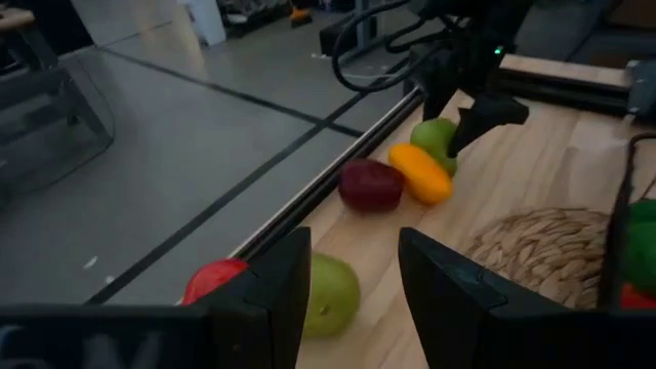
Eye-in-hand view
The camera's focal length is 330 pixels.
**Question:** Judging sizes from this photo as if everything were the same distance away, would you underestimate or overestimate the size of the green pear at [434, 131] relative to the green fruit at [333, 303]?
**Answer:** Underestimate.

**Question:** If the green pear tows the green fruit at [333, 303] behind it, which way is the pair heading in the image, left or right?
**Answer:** Right.

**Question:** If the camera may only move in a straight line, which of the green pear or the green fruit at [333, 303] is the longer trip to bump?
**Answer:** The green pear.

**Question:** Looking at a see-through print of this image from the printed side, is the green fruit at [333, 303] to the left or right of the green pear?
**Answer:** Left.

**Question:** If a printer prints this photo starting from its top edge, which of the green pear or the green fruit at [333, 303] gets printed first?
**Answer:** The green pear.

